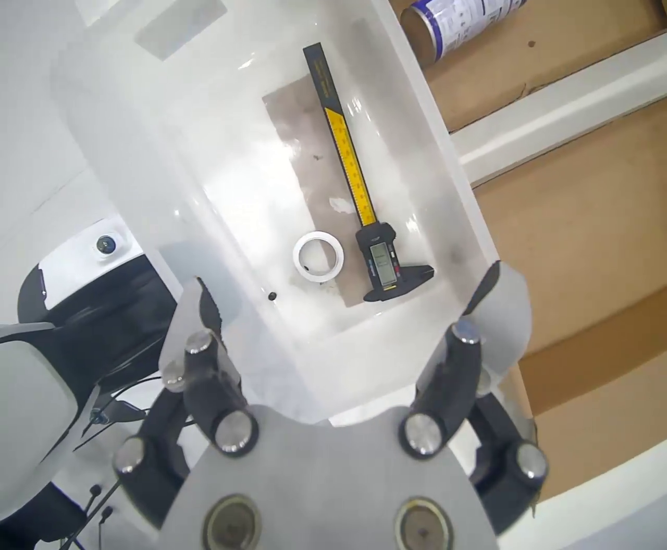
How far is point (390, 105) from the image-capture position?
0.216 metres

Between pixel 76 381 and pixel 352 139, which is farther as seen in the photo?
pixel 76 381

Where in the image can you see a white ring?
(299, 257)

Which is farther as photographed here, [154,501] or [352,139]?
[352,139]

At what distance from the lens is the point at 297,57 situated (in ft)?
0.687

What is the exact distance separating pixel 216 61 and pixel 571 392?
441mm

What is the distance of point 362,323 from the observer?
26.7 cm

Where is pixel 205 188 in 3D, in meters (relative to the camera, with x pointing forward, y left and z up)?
(0.239, 0.123, 0.074)

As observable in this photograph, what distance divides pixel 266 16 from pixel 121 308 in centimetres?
81.5

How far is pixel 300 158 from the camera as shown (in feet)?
0.753

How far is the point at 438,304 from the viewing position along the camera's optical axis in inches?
10.25

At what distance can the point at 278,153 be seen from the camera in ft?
0.752

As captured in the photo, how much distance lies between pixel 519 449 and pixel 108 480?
210.0 cm

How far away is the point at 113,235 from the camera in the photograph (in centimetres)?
62.2

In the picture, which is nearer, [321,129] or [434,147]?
[434,147]

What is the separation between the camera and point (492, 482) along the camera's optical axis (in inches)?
2.38

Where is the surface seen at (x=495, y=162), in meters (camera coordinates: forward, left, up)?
(0.225, -0.152, 0.095)

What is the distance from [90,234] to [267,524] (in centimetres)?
86.2
